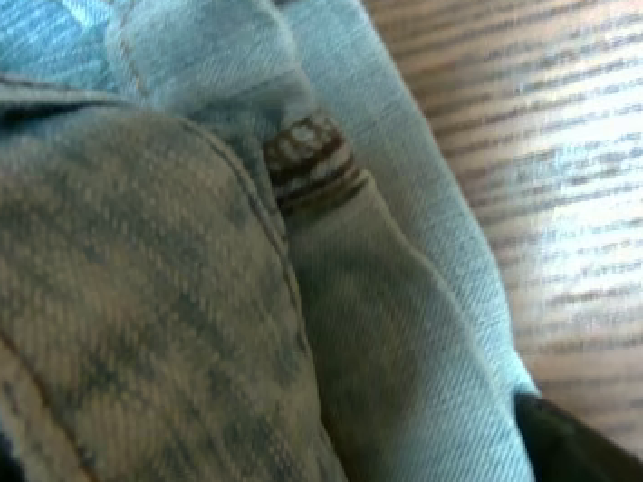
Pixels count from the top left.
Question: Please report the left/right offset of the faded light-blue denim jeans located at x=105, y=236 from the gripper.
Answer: Left: 0.9 inches

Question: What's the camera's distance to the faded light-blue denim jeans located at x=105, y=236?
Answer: 2.7 inches

